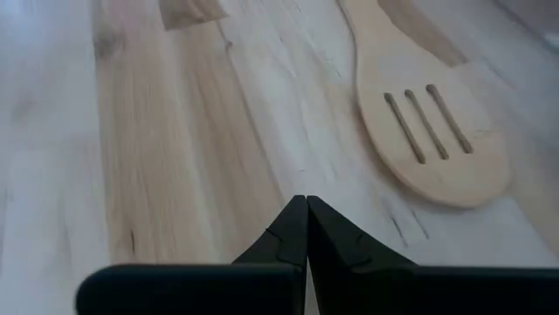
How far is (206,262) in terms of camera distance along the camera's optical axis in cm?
12.0

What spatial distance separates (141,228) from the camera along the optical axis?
0.127m

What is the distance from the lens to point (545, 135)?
14.0cm

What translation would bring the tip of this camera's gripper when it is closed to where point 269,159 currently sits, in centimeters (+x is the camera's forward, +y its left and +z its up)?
(3.1, 1.6, 1.8)

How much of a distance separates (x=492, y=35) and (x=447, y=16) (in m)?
0.028

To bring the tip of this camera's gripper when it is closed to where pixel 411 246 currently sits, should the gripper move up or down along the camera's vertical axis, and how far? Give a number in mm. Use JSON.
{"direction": "down", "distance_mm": 19}

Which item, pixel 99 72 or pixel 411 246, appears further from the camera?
pixel 99 72

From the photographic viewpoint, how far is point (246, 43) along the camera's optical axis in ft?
0.571

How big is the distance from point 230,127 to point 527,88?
6.38 inches

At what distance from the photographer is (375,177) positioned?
5.29 inches

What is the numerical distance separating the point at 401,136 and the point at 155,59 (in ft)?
0.486

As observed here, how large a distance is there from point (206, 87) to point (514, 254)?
16.6cm

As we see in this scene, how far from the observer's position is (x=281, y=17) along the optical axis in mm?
183

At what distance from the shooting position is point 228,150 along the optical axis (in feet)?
0.469

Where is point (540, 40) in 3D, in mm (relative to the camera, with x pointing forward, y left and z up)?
(167, -154, 69)

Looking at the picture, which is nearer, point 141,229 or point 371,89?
point 141,229

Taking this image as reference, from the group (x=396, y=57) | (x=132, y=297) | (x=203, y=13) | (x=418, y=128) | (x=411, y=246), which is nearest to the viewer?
(x=132, y=297)

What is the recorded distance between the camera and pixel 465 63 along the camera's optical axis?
16.2 centimetres

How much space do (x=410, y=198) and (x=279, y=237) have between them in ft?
0.278

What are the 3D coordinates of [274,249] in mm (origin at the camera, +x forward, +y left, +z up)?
(63, 1, -20)

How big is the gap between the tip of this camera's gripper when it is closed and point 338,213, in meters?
0.025

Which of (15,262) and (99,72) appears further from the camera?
(99,72)

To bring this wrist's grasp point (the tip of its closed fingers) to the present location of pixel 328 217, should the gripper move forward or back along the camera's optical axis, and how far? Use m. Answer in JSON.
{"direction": "back", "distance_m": 0.027}

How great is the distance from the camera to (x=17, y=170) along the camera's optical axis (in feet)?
0.465

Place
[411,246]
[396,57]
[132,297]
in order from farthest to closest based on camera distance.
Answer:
1. [396,57]
2. [411,246]
3. [132,297]

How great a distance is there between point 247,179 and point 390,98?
8.8 centimetres

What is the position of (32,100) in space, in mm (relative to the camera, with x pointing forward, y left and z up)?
(160, 141, 33)
